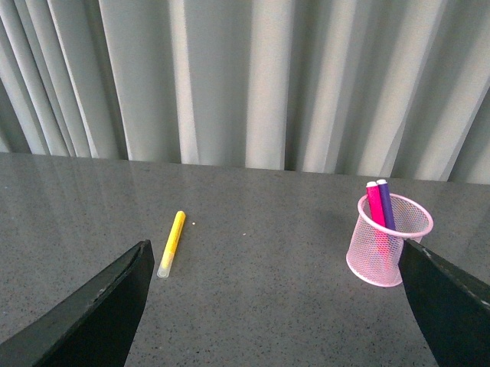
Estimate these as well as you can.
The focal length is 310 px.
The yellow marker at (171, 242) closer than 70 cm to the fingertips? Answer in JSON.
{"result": true}
